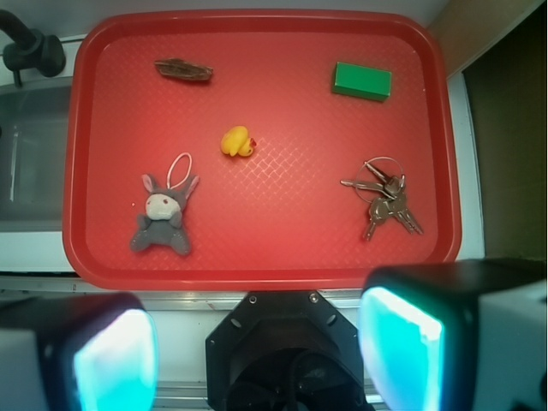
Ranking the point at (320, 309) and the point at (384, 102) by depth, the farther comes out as the point at (384, 102).
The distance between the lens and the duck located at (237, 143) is 27.7 cm.
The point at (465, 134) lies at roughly 30.2 cm from the camera.
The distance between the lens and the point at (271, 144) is 29.6 cm.
